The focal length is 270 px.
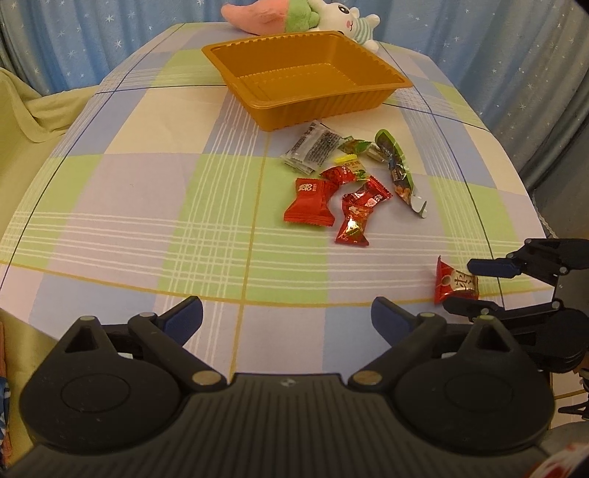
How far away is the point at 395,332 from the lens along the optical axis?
10.8 centimetres

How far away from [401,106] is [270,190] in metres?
0.318

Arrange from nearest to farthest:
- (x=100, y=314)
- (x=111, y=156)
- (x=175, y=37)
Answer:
(x=100, y=314) < (x=111, y=156) < (x=175, y=37)

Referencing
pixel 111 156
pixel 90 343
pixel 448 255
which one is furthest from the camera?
pixel 111 156

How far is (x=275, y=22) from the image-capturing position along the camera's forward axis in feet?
1.547

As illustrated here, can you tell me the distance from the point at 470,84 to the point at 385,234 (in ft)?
3.153

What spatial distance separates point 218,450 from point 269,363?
17.6cm

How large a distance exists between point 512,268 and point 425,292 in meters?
0.093

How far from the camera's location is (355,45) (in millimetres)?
406

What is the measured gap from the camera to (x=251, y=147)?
0.327m

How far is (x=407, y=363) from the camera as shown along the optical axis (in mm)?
65

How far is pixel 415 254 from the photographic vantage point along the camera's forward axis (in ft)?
0.877

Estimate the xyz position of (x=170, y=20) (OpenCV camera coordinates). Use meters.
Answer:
(-0.385, -0.699, 0.638)

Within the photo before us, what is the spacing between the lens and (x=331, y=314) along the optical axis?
0.228 metres

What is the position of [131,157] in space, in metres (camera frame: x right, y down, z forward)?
(-0.199, -0.097, 0.303)

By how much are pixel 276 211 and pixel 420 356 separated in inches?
8.84

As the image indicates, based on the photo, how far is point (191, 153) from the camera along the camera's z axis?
1.024 ft

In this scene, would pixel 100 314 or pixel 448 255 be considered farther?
pixel 448 255

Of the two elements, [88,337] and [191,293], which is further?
[191,293]

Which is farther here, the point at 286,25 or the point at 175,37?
the point at 175,37

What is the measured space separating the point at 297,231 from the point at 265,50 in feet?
1.127

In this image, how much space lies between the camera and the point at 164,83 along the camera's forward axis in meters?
0.401

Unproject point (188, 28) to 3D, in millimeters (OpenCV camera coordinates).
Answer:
(-280, -580, 581)
